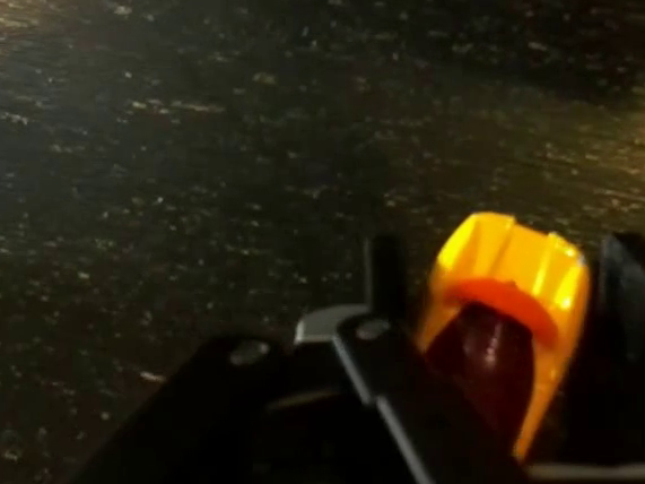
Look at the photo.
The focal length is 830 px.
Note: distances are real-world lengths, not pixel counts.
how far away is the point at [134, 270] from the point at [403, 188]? about 6.4 cm
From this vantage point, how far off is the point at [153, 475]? about 9.7 cm
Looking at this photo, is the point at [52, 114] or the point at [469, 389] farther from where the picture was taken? the point at [52, 114]
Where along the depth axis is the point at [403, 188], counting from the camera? about 18.4 cm
